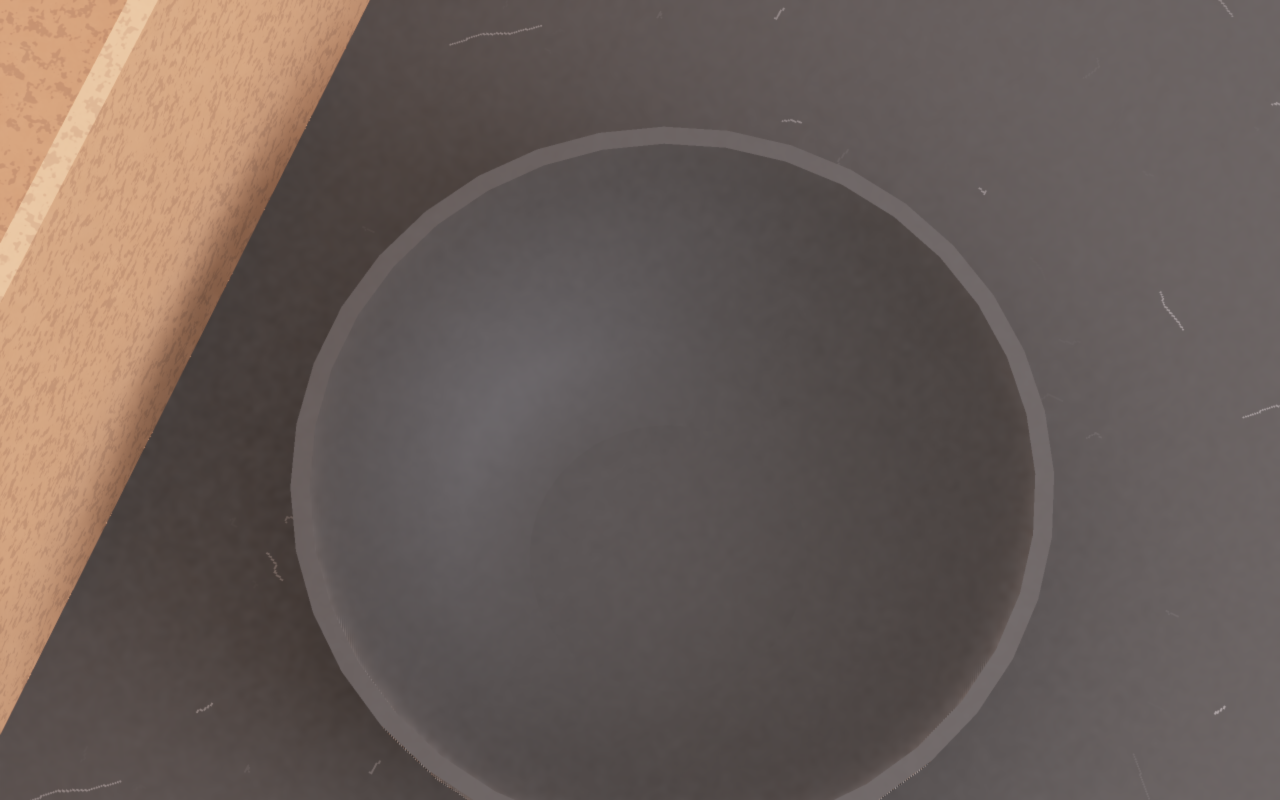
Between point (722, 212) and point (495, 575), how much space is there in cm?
7.2

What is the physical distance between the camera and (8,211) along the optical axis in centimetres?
72.2

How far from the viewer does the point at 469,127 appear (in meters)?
0.732

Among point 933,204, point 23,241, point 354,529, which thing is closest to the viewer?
point 23,241

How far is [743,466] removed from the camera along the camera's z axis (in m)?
0.708

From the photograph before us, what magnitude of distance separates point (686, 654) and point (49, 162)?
0.155 metres

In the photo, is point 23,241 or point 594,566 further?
point 594,566

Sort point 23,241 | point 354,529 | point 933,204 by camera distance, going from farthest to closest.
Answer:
point 933,204 > point 354,529 > point 23,241

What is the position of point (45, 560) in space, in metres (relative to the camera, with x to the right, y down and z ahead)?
(-0.096, 0.026, 0.678)

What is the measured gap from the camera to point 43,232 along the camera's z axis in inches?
23.60

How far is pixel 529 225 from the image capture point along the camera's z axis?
692mm

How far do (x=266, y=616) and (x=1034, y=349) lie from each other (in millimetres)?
139

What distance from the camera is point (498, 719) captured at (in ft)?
2.249

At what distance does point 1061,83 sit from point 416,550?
0.144 metres

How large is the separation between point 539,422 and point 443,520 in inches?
0.98

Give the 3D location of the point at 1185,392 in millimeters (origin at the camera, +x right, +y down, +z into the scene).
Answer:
(94, -1, 717)

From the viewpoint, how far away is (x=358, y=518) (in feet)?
2.241

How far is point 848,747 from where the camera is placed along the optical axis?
679mm

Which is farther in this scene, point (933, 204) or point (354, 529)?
point (933, 204)

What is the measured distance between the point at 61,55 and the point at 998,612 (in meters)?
0.195

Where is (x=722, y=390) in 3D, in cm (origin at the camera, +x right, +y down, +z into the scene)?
(1.4, -0.2, 71.1)

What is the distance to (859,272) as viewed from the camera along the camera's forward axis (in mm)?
695
